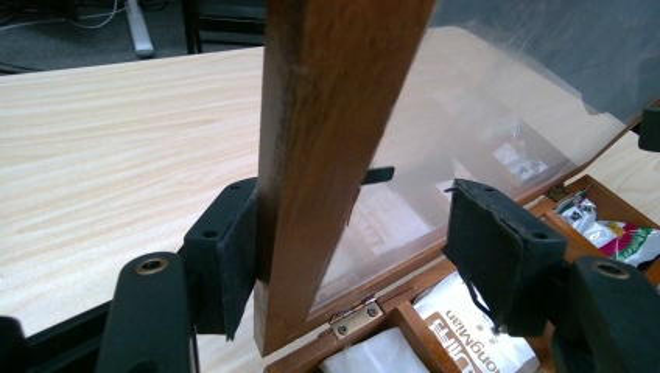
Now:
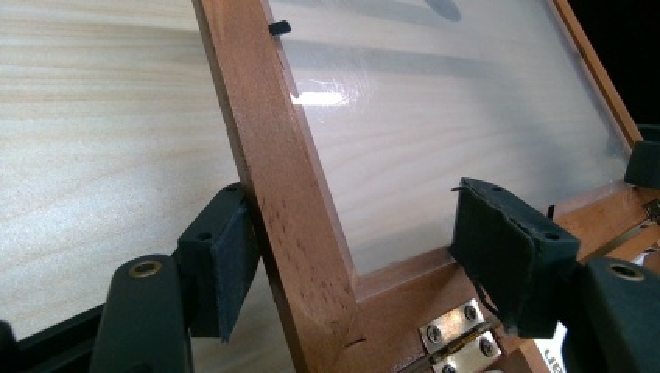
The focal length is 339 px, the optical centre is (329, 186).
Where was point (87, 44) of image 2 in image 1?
[126, 191]
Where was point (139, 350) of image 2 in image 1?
on the gripper
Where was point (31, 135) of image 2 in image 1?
[104, 254]
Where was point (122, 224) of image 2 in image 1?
hidden
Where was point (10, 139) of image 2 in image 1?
[94, 259]
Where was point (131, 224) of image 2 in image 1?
hidden
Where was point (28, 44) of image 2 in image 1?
[95, 202]
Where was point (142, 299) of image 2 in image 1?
on the gripper
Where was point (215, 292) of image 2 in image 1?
on the gripper
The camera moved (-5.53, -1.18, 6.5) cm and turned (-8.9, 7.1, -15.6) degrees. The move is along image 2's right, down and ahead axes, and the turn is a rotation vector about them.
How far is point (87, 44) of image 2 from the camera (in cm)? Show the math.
Match in image 1: (126, 191)
Lens distortion: small
Without the rotation = (126, 191) rotated by (8.9, -7.1, 15.6) degrees = (73, 69)
Disparity in y = 69 - 44 = 25 px
Pixels from centre = 69 - 186 = -117 px
Depth = (focal length * move down - pixels from centre * move ahead) / disparity = (339 * (-1.18) - (-117) * 6.5) / 25 = (-400.02 - (-760.5)) / 25 = 360.48 / 25 = 14.4 cm
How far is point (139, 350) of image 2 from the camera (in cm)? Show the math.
Match in image 1: it moves with the camera, so can't triangulate
Depth by eye ≈ 4.6 cm
